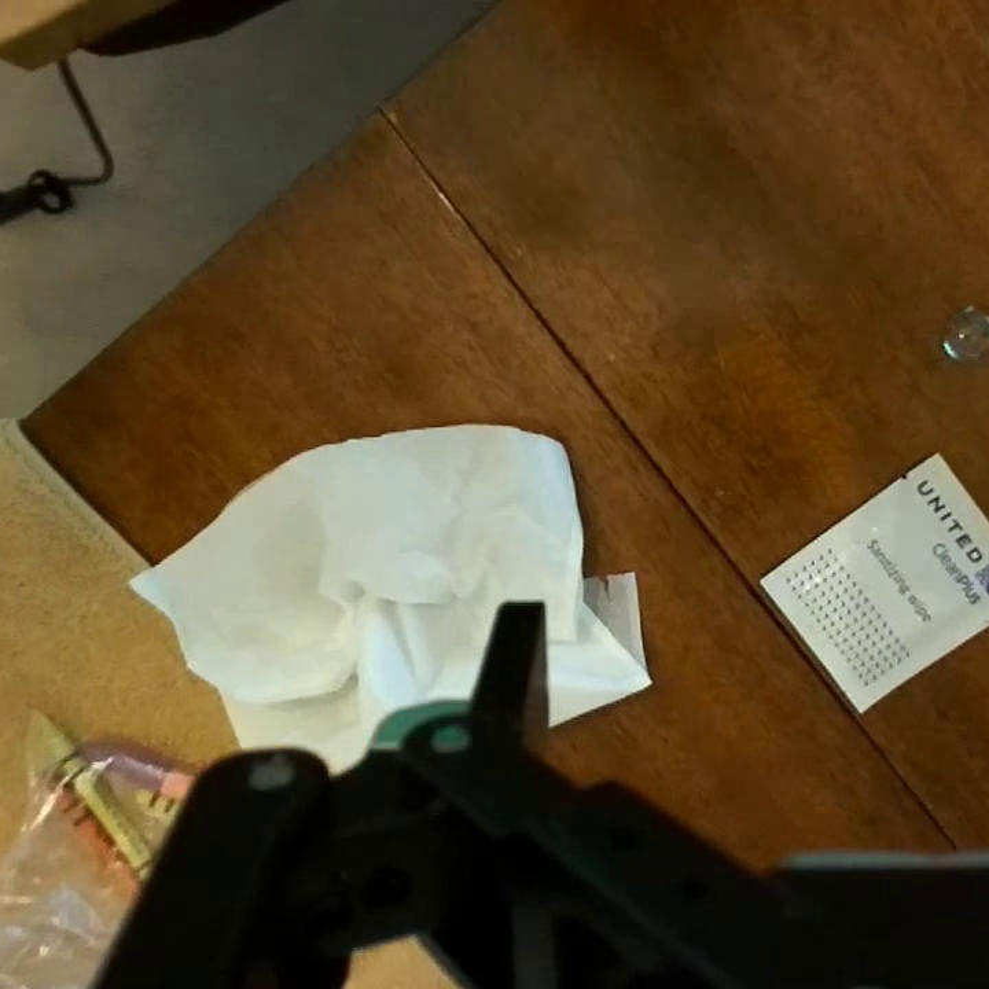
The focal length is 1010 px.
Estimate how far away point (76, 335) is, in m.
1.19
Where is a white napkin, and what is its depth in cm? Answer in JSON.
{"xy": [330, 595], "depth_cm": 36.3}
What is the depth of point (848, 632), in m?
0.37
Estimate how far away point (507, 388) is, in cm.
37.0
